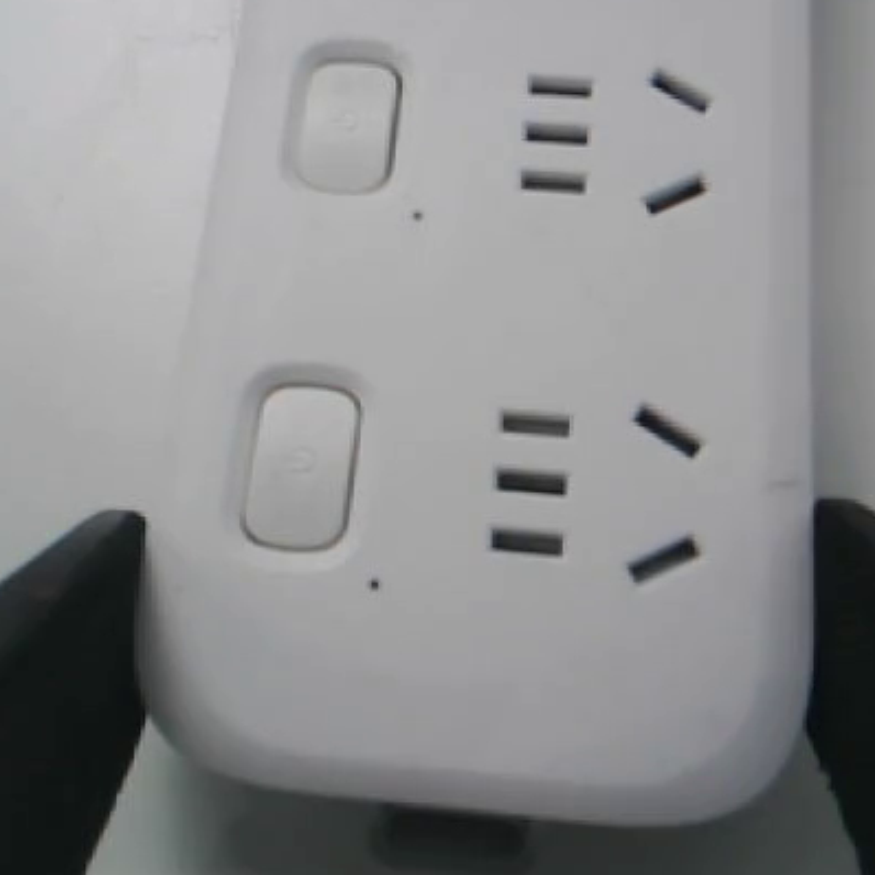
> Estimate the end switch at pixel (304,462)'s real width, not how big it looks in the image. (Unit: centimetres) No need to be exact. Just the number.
1
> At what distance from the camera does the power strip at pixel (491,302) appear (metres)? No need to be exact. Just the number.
0.11
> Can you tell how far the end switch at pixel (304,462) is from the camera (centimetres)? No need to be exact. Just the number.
11
